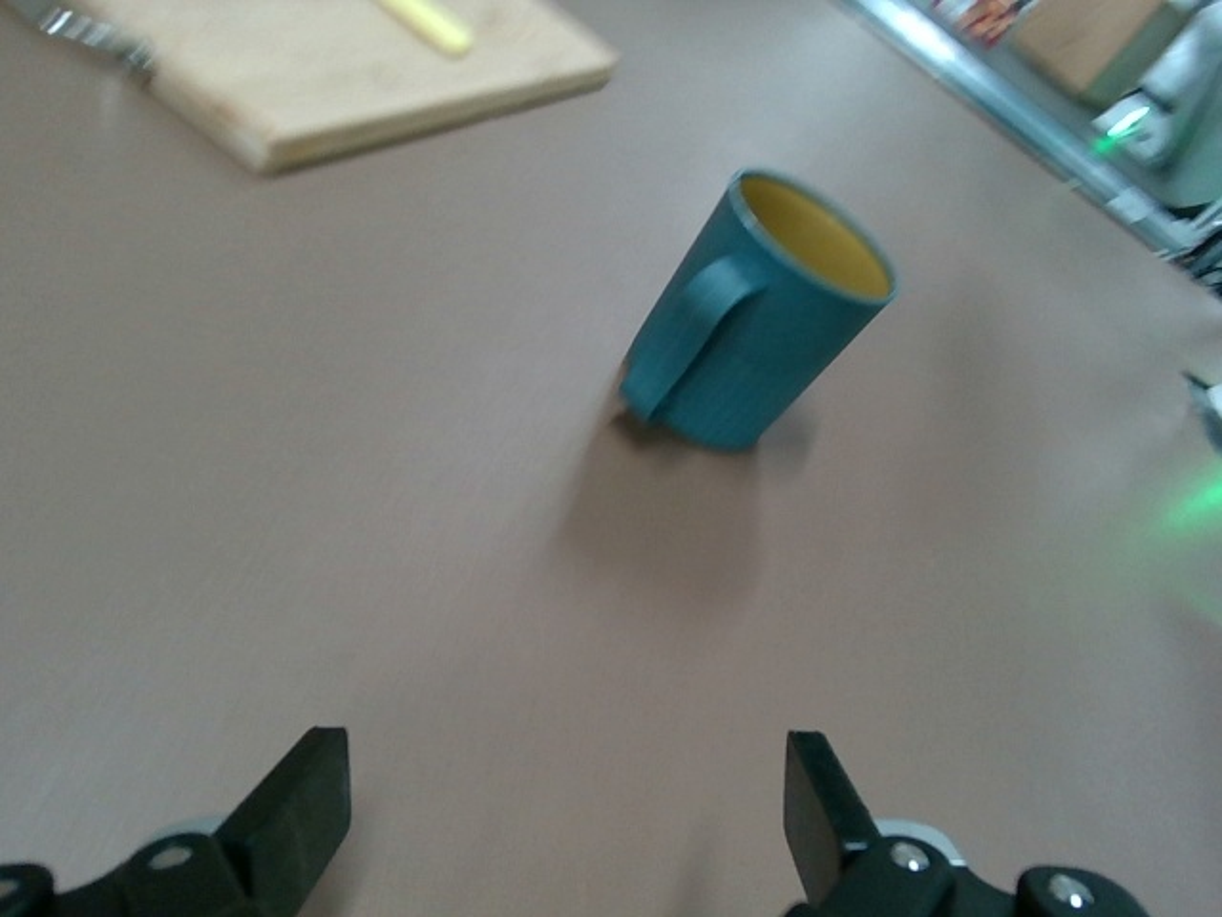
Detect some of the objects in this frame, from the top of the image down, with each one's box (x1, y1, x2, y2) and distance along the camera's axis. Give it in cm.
1. wooden cutting board: [78, 0, 617, 172]; 32.6 cm
2. teal mug: [621, 170, 895, 449]; 26.8 cm

